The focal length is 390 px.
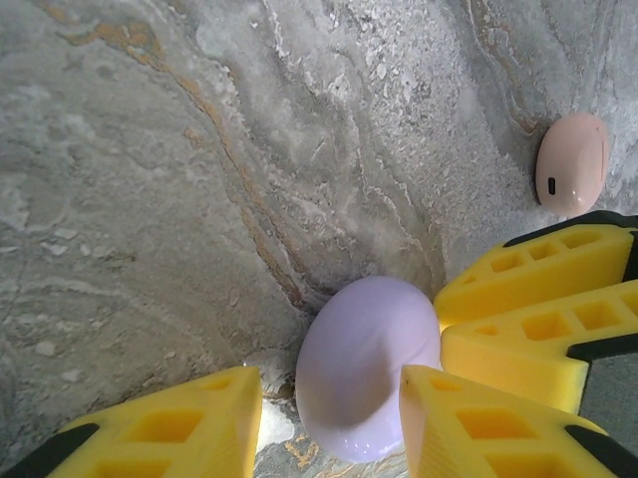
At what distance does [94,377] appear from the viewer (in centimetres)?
7.1

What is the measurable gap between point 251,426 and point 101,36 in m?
0.08

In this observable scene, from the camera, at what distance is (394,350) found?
0.10m

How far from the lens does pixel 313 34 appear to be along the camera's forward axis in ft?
0.30

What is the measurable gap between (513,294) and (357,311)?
0.205 feet

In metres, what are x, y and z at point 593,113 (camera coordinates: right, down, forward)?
(0.164, -0.077, 0.235)

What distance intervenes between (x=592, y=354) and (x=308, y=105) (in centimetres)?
8.6

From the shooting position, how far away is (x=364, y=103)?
0.11 m

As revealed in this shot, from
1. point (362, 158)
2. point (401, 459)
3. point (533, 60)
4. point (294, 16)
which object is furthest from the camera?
point (533, 60)

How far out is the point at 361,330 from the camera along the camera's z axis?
92 mm

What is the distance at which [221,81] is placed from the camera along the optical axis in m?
0.08

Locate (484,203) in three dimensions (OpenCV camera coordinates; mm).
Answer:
(66, -15, 160)

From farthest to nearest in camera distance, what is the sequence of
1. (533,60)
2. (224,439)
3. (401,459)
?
(533,60)
(401,459)
(224,439)

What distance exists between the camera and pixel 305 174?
0.10 meters

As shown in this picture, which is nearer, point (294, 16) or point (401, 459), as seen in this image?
point (294, 16)

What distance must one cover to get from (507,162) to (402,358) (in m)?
0.11

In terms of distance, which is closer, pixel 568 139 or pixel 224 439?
pixel 224 439

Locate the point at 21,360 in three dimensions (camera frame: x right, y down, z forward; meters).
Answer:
(-0.050, 0.020, 0.064)

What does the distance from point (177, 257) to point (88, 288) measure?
0.02m

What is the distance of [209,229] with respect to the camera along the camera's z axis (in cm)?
8.2

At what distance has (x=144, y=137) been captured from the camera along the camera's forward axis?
0.07 meters

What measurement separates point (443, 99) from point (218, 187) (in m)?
0.09
